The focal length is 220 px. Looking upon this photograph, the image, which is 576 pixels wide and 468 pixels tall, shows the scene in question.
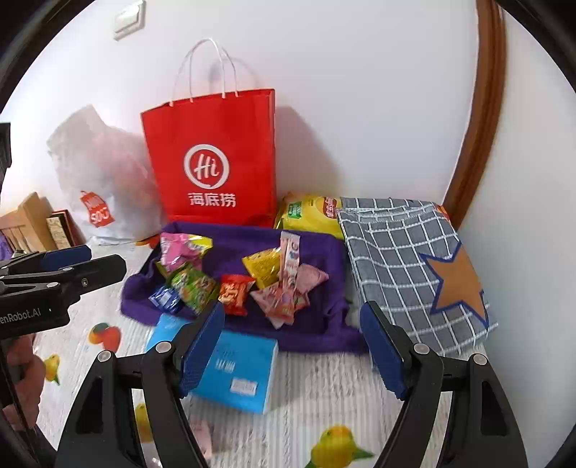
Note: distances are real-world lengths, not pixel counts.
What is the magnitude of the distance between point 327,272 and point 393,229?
171 millimetres

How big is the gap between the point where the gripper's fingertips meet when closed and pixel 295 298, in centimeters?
18.5

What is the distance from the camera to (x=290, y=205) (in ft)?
1.43

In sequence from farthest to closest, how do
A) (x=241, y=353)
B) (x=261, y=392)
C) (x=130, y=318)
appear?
(x=130, y=318)
(x=241, y=353)
(x=261, y=392)

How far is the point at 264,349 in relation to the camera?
0.22 m

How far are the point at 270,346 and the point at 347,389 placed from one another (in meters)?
0.12

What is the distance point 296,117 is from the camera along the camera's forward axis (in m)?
0.38

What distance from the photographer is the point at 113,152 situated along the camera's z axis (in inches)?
11.42

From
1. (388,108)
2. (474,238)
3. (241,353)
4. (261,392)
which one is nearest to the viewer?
(261,392)

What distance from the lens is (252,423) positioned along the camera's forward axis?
7.67 inches

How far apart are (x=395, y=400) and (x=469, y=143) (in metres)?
0.55

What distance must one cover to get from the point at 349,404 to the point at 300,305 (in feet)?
0.51

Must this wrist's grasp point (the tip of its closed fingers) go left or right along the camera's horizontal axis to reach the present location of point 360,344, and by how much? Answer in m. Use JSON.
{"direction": "right", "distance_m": 0.092}

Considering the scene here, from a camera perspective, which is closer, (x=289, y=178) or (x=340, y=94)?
(x=340, y=94)

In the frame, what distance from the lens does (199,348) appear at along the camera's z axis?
7.8 centimetres

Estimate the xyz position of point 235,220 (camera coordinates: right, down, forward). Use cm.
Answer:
(-10.5, -4.6, 40.1)

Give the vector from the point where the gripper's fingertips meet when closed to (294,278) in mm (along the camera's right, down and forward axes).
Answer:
(2, 8, 165)

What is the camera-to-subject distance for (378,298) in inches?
11.04

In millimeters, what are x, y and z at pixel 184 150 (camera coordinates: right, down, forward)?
(-176, -155, 311)

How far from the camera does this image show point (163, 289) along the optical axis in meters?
0.30

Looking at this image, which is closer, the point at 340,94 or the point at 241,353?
the point at 241,353

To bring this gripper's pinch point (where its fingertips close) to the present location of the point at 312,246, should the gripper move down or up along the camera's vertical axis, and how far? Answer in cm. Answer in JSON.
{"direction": "up", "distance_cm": 3.3}

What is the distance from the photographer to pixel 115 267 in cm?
11.1

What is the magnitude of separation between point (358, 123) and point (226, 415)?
52.5cm

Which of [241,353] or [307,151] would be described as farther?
[307,151]

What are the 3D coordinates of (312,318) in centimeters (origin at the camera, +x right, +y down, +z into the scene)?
(2.9, 10.3, 30.2)

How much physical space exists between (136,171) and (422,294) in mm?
581
